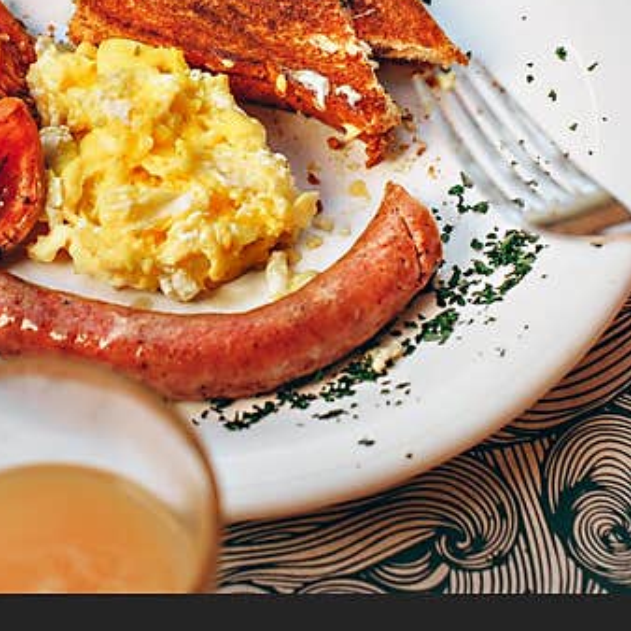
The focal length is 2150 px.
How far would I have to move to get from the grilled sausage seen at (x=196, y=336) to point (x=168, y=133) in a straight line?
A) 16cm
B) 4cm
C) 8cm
C
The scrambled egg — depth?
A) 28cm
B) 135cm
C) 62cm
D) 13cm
C
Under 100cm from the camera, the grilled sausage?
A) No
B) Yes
B
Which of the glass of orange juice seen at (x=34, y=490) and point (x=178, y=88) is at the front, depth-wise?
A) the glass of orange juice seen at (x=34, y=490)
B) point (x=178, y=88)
A
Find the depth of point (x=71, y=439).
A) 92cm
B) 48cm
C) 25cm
B
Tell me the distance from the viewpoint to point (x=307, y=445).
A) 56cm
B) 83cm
A
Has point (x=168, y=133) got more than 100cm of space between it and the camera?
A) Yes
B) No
B
